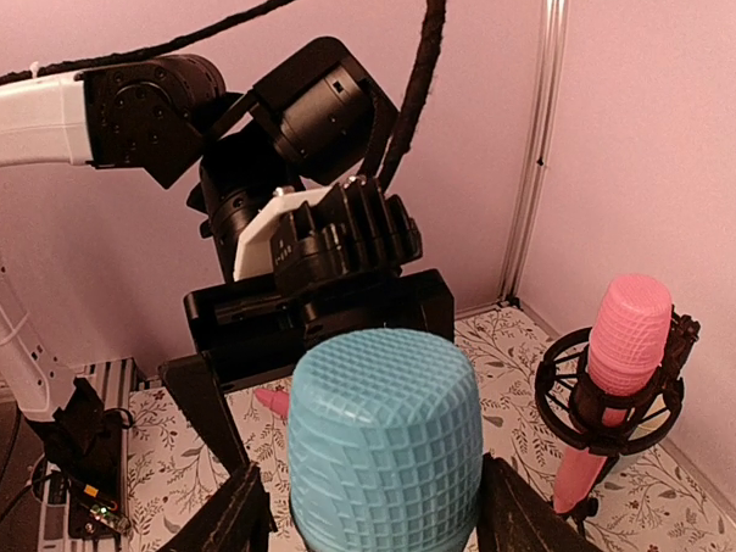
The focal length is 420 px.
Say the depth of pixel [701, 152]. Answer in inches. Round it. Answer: 16 in
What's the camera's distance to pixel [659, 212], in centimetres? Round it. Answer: 49 cm
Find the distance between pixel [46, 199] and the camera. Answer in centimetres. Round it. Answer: 44 cm
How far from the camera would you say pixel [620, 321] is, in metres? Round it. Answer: 0.18 m
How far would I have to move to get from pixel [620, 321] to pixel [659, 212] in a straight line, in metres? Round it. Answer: 0.44 m
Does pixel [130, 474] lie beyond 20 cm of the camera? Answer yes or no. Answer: yes
